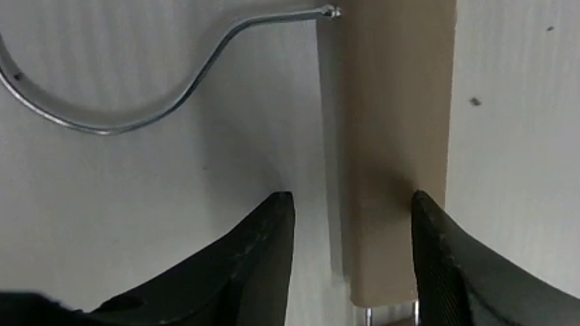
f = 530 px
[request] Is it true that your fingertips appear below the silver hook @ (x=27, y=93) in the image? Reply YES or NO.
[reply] YES
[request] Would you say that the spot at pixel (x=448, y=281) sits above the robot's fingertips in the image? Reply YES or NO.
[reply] NO
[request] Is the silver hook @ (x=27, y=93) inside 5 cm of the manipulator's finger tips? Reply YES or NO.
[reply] NO
